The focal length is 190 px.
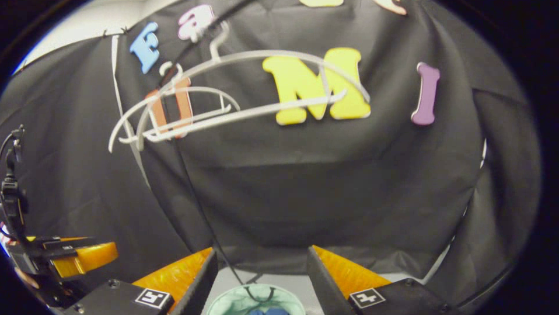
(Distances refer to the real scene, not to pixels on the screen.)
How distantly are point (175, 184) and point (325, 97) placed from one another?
83.7 cm

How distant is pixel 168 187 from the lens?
88.0 centimetres

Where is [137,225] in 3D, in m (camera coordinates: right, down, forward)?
(-0.713, 0.367, 0.684)

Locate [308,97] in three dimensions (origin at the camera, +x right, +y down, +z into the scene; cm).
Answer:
(10.5, -23.9, 62.1)

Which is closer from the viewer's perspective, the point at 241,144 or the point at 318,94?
the point at 318,94

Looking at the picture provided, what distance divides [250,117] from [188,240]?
2.633 feet

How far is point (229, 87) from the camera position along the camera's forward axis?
65.7cm

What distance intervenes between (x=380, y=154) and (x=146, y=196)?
3.553 feet

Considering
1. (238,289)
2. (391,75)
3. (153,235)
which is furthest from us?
(153,235)

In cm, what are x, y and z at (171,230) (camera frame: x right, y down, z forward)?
(-57.7, 43.5, 81.6)

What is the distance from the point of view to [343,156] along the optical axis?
68.7cm

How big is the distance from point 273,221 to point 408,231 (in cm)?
75.9

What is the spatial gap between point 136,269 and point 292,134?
4.215ft

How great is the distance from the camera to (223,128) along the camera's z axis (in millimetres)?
722

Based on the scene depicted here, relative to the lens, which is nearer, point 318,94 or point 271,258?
point 318,94

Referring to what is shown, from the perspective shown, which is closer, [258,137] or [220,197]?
[258,137]

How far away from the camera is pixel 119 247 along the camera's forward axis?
67.6cm

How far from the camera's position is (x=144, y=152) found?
0.826 meters

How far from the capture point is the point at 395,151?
64.8 cm

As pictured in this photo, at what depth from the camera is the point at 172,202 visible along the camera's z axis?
2.985 ft

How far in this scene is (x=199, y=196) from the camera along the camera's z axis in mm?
873

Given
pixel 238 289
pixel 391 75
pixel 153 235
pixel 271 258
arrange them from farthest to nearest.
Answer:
pixel 271 258
pixel 153 235
pixel 391 75
pixel 238 289

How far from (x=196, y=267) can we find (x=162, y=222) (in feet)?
3.045
